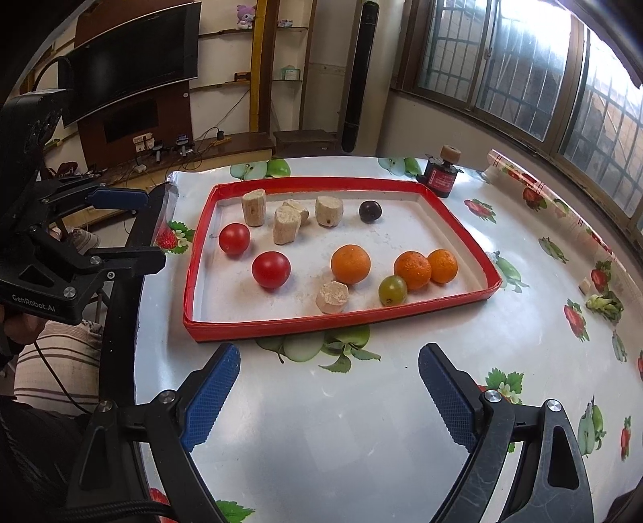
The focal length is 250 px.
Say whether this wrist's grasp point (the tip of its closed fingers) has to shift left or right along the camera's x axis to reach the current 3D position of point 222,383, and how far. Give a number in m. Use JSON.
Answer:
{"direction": "left", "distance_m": 0.046}

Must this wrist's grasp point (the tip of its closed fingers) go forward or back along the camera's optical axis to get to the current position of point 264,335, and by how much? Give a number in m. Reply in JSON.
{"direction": "forward", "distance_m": 0.043}

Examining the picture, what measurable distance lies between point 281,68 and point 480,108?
59.18 inches

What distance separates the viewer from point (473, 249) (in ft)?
0.844

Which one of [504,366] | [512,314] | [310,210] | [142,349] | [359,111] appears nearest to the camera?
[142,349]

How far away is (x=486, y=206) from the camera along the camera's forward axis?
40.5cm

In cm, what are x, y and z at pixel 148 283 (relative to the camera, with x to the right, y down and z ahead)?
(-15.5, 0.6, 17.2)

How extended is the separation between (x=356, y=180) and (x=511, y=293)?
255 mm

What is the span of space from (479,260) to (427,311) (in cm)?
10.9

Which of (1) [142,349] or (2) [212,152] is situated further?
(2) [212,152]

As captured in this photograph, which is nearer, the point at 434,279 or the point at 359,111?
the point at 434,279

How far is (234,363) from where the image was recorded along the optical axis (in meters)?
0.106

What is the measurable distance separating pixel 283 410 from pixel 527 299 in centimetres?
31.1

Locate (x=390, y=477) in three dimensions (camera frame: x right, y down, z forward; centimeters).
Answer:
(4.2, 13.3, 12.1)

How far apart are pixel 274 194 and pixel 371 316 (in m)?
0.211

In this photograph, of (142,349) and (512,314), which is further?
(512,314)

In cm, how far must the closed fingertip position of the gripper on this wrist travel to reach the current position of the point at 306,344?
6.0

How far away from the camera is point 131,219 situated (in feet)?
4.365

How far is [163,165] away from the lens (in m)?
1.299

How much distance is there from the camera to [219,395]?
8.7 cm

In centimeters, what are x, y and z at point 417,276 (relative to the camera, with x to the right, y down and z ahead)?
(8.0, -0.1, 21.2)

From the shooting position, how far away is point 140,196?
0.524ft

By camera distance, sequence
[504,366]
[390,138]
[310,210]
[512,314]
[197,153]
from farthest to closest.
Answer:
[390,138]
[197,153]
[310,210]
[512,314]
[504,366]

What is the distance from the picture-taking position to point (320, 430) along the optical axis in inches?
5.58

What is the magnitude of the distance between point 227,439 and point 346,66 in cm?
216.1

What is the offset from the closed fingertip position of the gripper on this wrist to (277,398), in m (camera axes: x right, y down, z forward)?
(-0.036, 0.047, 0.024)

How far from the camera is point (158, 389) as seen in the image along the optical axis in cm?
13.8
